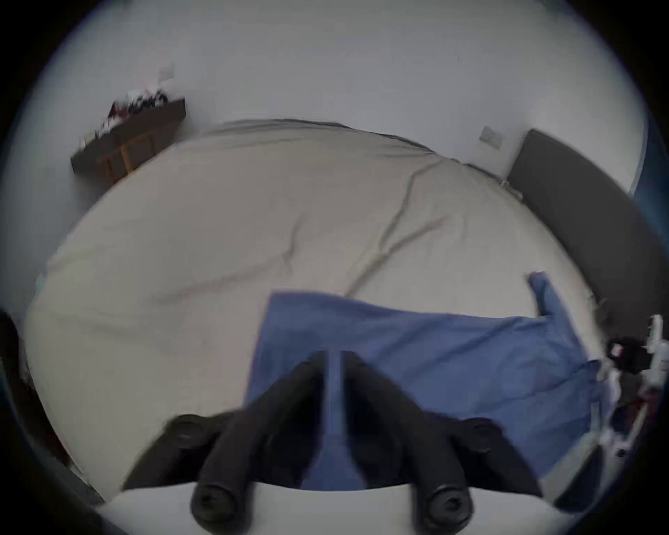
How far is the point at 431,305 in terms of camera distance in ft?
0.74

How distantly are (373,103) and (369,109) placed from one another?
0.05m

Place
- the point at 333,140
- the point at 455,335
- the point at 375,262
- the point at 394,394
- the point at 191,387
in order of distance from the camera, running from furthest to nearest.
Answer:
the point at 333,140
the point at 375,262
the point at 455,335
the point at 191,387
the point at 394,394

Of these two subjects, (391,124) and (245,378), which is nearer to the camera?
(245,378)

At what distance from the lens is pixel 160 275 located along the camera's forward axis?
0.610 feet

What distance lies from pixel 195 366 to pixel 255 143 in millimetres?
625

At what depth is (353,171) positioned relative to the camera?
446mm

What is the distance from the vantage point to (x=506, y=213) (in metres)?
0.55

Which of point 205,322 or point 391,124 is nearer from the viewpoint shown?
point 205,322

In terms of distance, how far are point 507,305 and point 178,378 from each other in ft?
1.48

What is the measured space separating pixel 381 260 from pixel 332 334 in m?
0.13

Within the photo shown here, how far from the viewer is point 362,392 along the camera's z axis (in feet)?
0.23

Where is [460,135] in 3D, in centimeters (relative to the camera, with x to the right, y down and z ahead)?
(74.8, -79.6, 85.2)

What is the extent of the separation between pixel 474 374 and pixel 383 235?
23.1 centimetres

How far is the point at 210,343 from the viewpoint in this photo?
15.5 centimetres

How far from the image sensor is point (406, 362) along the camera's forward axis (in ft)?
0.56

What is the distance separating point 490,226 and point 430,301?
0.39 metres

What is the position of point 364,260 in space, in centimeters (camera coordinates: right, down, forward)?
(3.9, -1.1, 25.6)

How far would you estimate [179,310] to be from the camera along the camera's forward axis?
0.17 m

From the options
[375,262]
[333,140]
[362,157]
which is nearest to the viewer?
[375,262]

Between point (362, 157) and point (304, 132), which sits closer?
point (362, 157)

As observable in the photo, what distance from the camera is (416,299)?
9.00 inches

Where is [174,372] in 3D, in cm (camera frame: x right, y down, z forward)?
(-14.8, 9.7, 12.7)
